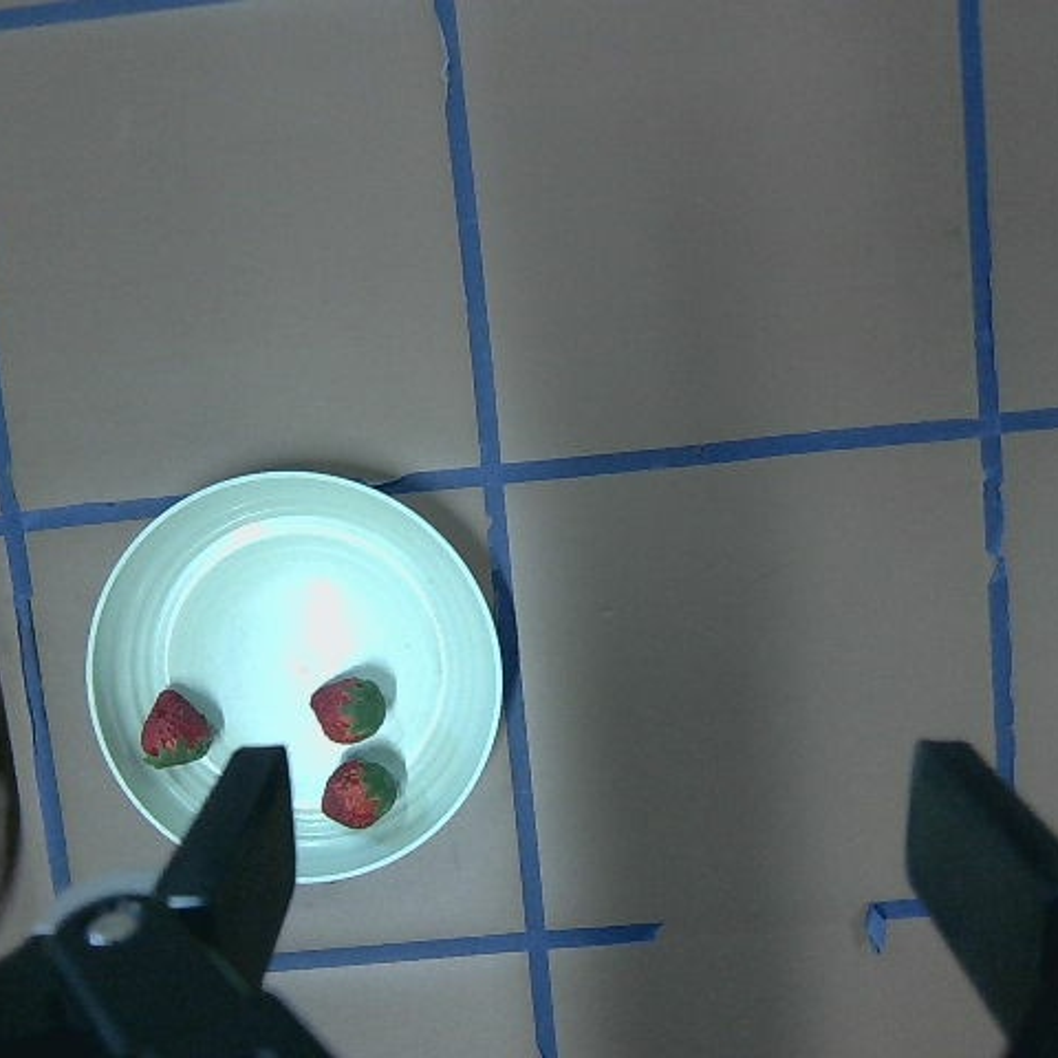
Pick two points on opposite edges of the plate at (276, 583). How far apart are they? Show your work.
True span ≈ 19.8 cm
Edge pixels: (95, 605), (495, 738)
Apparent span = √((495 − 95)² + (738 − 605)²) = 422 px
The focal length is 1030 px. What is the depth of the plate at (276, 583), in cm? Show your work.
Distance = focal length × true span ÷ apparent span = 1030 × 19.8 ÷ 422 = 48.3 cm
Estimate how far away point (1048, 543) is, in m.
0.497
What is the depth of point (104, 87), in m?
0.483
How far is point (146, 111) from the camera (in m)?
0.484
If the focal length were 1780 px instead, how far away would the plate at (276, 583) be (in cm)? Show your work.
Distance = focal length × true span ÷ apparent span = 1780 × 19.8 ÷ 422 = 83.5 cm
